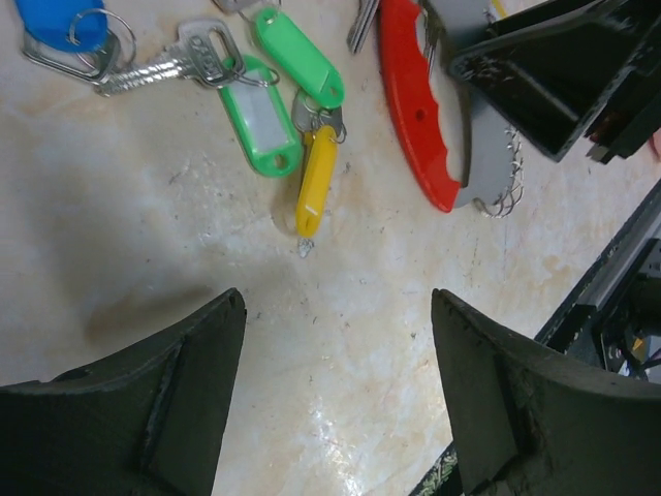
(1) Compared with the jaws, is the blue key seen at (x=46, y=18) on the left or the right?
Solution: Left
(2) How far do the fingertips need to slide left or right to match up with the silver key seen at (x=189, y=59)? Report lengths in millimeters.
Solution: 54mm to the left
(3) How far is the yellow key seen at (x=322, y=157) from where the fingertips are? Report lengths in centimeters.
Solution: 6.1cm
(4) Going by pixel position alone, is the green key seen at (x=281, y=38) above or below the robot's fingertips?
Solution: Above
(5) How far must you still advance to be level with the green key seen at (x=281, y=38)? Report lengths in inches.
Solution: 3.4in
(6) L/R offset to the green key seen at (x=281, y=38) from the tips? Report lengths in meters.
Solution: 0.024m to the left
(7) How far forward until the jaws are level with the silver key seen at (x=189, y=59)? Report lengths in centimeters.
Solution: 6.2cm
